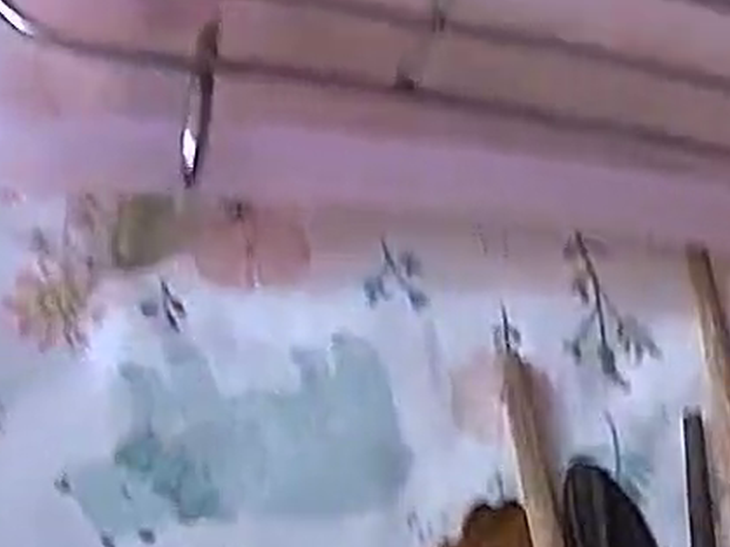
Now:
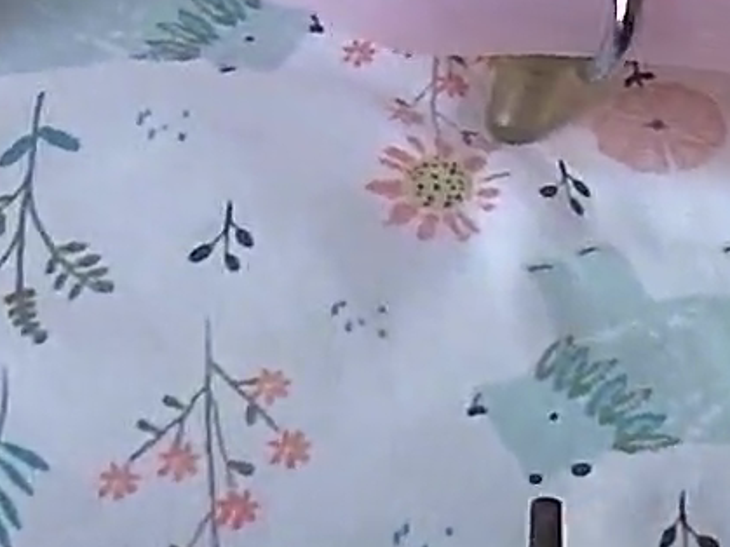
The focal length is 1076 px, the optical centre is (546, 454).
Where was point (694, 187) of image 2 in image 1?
[275, 302]
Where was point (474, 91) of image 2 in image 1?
[100, 225]
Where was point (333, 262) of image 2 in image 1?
out of view
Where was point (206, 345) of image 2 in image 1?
out of view
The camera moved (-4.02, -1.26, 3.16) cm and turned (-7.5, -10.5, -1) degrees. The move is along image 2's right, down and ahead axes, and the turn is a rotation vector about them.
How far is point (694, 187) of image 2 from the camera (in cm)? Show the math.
Match in image 1: (275, 302)
Lens distortion: too large to triangulate
Depth ≈ 17.7 cm
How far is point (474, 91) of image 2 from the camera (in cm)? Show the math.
Match in image 1: (100, 225)
Lens distortion: too large to triangulate
Depth ≈ 17.7 cm
